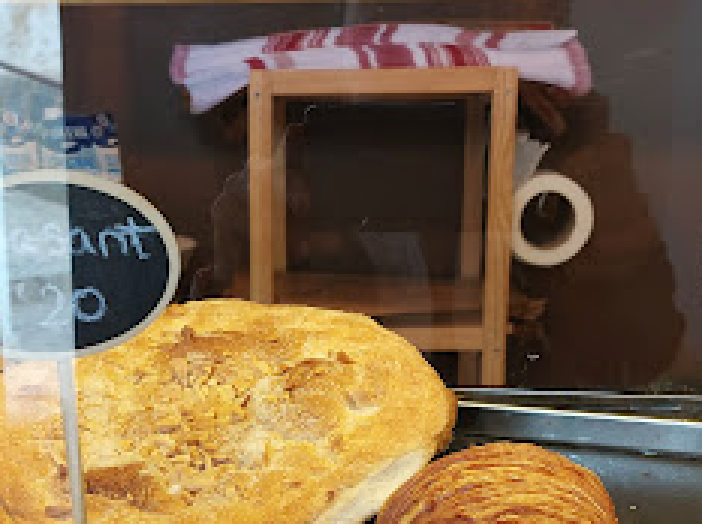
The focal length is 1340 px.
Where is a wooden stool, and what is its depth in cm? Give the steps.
Pixel: (474, 227)
Endpoints: (281, 70), (504, 380)
Apparent span = sqrt((504 - 281)^2 + (380 - 70)^2) = 382 px
Actual span: about 35.5 cm
Distance from the camera = focal length * actual span / apparent span = 1340 * 35.5 / 382 = 124.5 cm
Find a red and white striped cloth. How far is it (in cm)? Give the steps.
Pixel: (378, 55)
Endpoints: (170, 64), (582, 49)
Apparent span = sqrt((582 - 170)^2 + (64 - 49)^2) = 412 px
Actual span: about 38.5 cm
Distance from the camera = focal length * actual span / apparent span = 1340 * 38.5 / 412 = 125.2 cm
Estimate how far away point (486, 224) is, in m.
1.246
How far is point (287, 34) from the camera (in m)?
1.255
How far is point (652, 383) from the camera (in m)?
1.324
